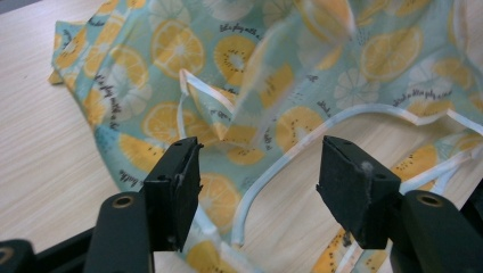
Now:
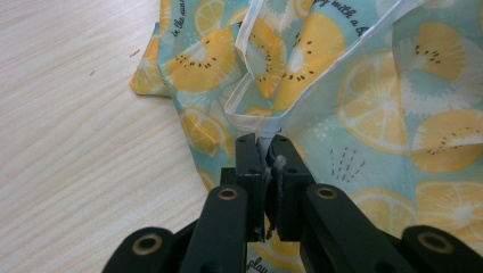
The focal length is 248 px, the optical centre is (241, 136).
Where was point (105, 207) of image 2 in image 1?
[23, 136]
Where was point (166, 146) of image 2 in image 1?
[67, 104]
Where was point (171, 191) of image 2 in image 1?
[66, 124]
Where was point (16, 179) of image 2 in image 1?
out of view
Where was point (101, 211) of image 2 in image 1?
[20, 138]
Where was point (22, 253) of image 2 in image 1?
out of view
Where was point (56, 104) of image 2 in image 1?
out of view
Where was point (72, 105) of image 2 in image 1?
[8, 93]
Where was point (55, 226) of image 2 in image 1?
out of view
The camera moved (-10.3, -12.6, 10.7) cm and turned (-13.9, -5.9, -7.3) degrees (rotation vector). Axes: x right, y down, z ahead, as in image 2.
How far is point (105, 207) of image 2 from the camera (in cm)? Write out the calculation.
Match in image 1: (23, 136)
Lens distortion: small
Corrected for the turn = (23, 136) rotated by (13.9, 5.9, 7.3) degrees = (62, 52)
Shift in y = 52 − 207 = -155 px
Pixels from centre = 52 − 136 = -84 px
Depth = (focal length × move down − pixels from centre × move ahead) ÷ shift = (248 × (-12.6) − (-84) × 10.7) ÷ (-155) = (-3124.8 − (-898.8)) ÷ (-155) = -2226 ÷ (-155) = 14.4 cm
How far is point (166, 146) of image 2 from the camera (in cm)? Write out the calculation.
Match in image 1: (67, 104)
Lens distortion: small
Corrected for the turn = (67, 104) rotated by (13.9, 5.9, 7.3) degrees = (101, 23)
Shift in y = 23 − 146 = -123 px
Pixels from centre = 23 − 136 = -113 px
Depth = (focal length × move down − pixels from centre × move ahead) ÷ shift = (248 × (-12.6) − (-113) × 10.7) ÷ (-123) = (-3124.8 − (-1209.1)) ÷ (-123) = -1915.7 ÷ (-123) = 15.6 cm
